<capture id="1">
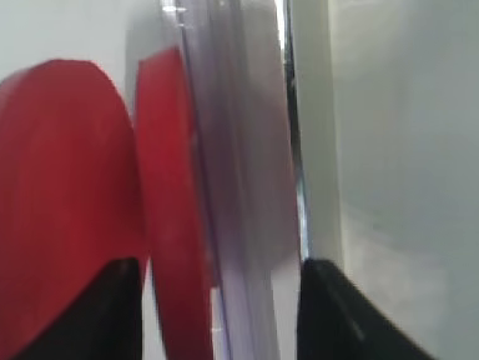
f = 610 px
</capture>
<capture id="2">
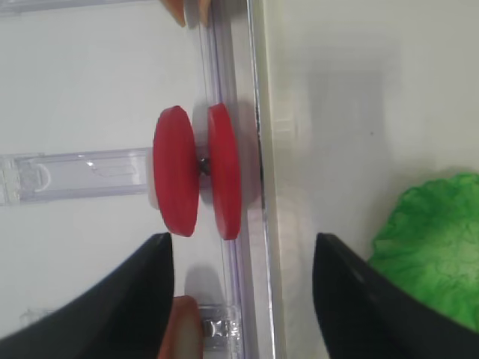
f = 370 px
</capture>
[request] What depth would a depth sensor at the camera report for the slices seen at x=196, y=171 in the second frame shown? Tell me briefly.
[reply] It's roughly 25.7 centimeters from the lens.
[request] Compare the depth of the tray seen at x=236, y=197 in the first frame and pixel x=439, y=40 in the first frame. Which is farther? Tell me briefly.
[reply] The farther one is the tray seen at x=236, y=197 in the first frame.
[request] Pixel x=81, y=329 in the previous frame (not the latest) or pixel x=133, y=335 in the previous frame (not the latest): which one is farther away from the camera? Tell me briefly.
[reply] Pixel x=133, y=335 in the previous frame (not the latest) is further away.
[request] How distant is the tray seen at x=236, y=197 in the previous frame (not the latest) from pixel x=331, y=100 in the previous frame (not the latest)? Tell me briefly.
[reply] Around 3.9 centimeters.
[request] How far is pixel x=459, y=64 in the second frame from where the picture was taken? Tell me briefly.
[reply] Its depth is about 24.7 centimeters.
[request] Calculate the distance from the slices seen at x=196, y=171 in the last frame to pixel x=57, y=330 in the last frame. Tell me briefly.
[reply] approx 19.2 centimeters
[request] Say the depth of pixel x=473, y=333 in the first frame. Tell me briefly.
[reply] Estimated at 18.4 centimeters.
